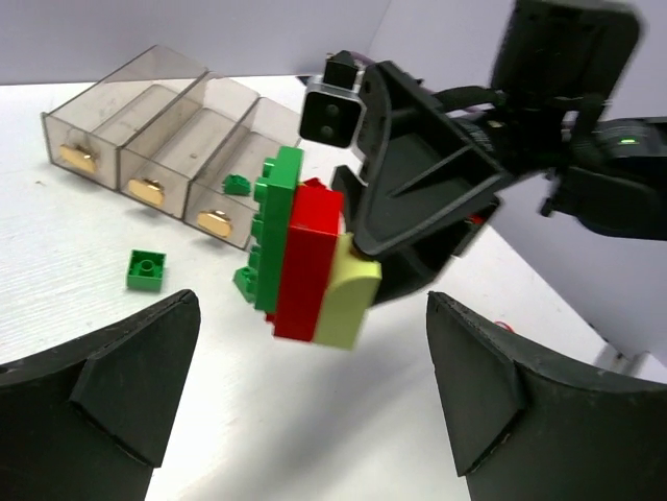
Q1. If the photo were rotated a quarter turn clockwise, would the small dark green lego near (147, 265) end up nearer the bottom or top?
(1) top
(2) bottom
A1. 1

Q2. After exchanging the positions of the long green brick near (257, 282) and the small dark green lego near (147, 265), would the camera see the small dark green lego near (147, 265) as the nearer of the two?
(1) yes
(2) no
A2. 1

Q3. If a function returns true when its first argument is nearer the camera, does `check(the long green brick near (257, 282), the small dark green lego near (147, 265))` return true?
(1) yes
(2) no
A3. 1

Q4. From the camera's view, would pushing the small dark green lego near (147, 265) on its left side make it slide toward the long green brick near (257, 282)?
(1) yes
(2) no
A4. 1

